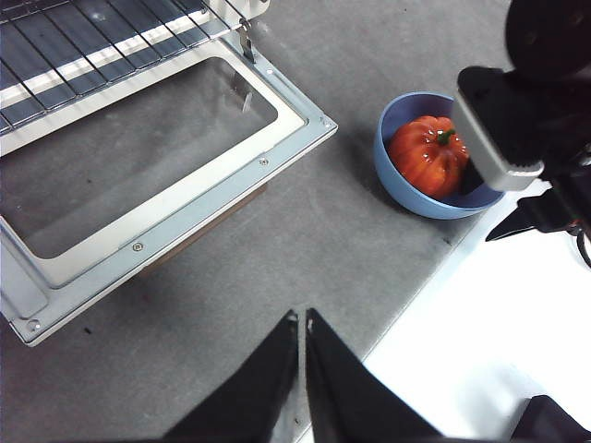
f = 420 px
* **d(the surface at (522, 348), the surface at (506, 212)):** 5.8 in
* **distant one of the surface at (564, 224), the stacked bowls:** not in the image
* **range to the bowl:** 14.8 in
